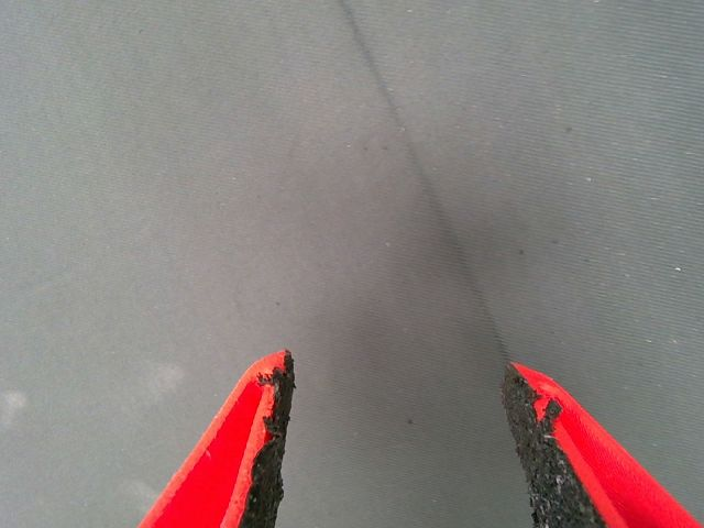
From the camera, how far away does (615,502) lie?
0.063 metres

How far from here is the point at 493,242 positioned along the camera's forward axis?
0.151 m

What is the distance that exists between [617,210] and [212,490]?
0.147 metres

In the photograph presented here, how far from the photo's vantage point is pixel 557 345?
0.155m

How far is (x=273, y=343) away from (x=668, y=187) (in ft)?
0.495

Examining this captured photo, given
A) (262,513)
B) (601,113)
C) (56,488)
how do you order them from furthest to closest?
(56,488) → (601,113) → (262,513)

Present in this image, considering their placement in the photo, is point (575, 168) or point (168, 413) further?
point (168, 413)

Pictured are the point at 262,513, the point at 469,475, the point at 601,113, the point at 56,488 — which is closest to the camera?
the point at 262,513

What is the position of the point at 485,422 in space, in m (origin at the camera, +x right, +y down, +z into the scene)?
(0.048, 0.059, 0.163)

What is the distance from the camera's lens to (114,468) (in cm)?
18.7

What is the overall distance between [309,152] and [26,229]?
12.3 cm

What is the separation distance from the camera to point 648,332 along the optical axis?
150 millimetres

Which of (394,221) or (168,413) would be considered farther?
(168,413)

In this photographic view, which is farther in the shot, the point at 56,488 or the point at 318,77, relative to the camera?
the point at 56,488

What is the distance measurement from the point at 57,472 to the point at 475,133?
9.02 inches

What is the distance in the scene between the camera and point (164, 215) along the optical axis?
0.540ft

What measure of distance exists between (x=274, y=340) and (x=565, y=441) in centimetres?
11.8

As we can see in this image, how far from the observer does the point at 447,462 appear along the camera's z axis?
0.168 metres

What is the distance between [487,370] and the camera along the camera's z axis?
0.159m

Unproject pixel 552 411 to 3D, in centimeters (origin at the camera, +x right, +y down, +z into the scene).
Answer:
(3.5, 2.6, 7.6)

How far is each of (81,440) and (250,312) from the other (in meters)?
0.101

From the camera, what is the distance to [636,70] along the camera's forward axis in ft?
0.449

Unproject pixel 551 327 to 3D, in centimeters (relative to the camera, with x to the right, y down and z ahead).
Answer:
(6.9, 2.1, 15.4)
